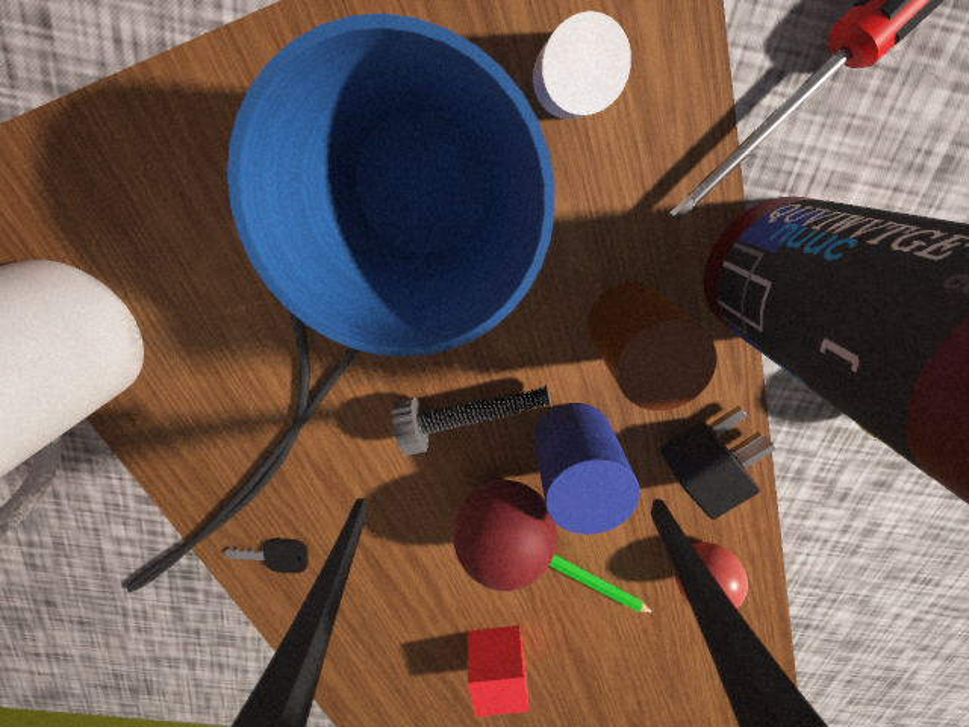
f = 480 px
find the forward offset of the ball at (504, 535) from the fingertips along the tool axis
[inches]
The approach-axis offset between the TCP and the ball at (504, 535) is 1.9 inches.
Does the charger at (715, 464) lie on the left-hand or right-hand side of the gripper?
To reach the charger at (715, 464), the hand has to go right.
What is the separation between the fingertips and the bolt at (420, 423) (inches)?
The bolt at (420, 423) lies roughly 3.5 inches from the fingertips.
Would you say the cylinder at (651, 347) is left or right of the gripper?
The cylinder at (651, 347) is positioned to the gripper's right.
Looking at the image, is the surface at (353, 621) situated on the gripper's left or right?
Relative to my fingers, the surface at (353, 621) is on my left.
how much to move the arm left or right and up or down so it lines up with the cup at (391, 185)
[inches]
The gripper is lined up with the cup at (391, 185) once it moves 1.9 inches left and 3.8 inches up.
